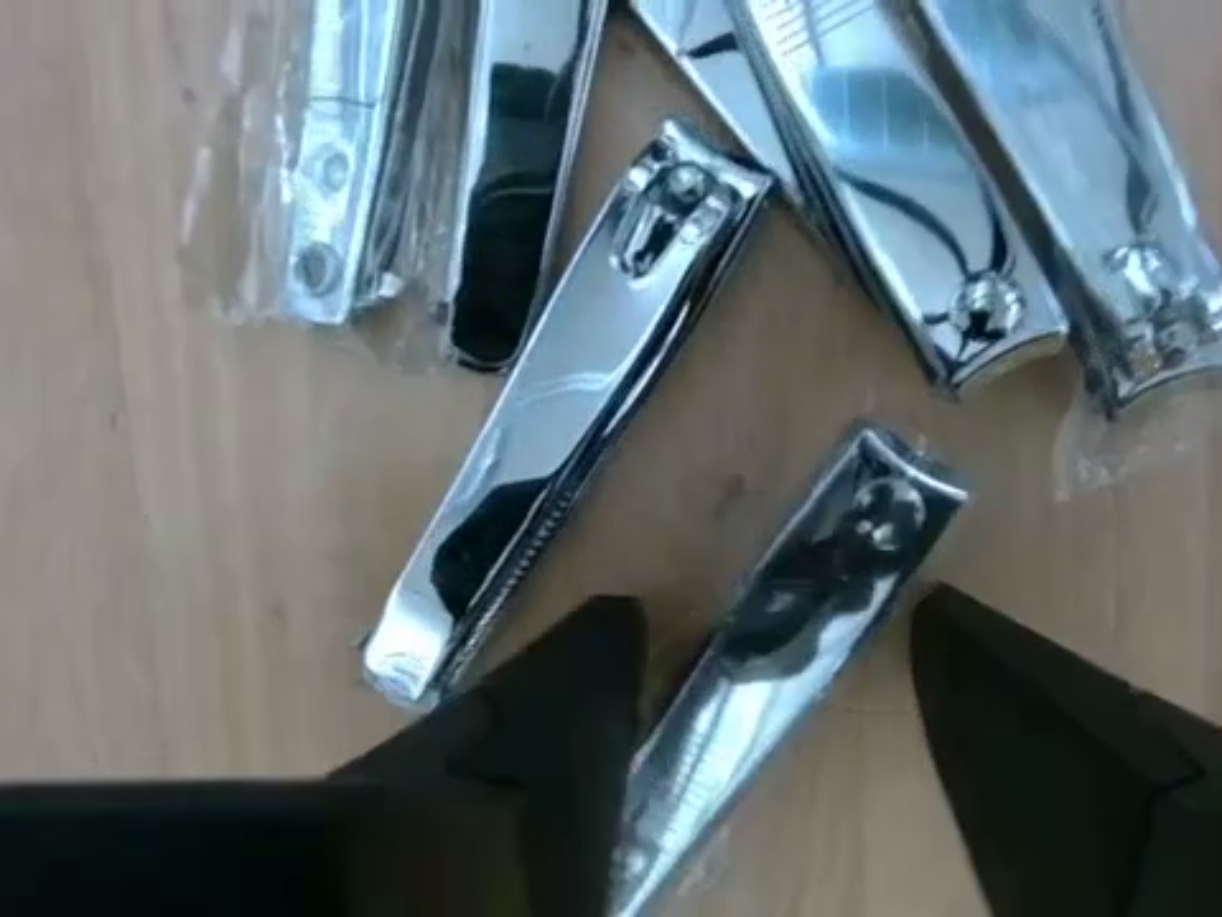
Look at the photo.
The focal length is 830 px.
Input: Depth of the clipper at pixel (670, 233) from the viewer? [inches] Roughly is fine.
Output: 4
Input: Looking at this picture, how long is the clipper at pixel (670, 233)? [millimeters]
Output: 74
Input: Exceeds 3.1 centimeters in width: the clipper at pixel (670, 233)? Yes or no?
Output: no
